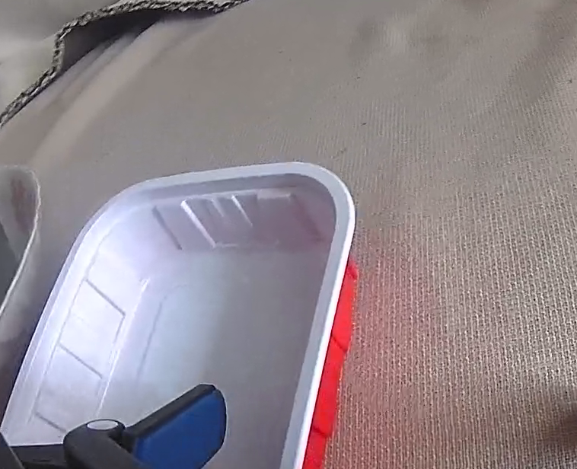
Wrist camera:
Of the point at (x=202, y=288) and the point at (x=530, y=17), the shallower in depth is the point at (x=202, y=288).
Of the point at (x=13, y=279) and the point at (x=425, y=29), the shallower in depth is the point at (x=13, y=279).
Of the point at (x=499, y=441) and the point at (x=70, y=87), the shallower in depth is the point at (x=499, y=441).
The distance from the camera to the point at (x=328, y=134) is 254 mm.
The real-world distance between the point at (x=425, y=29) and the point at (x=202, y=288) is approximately 182 mm.
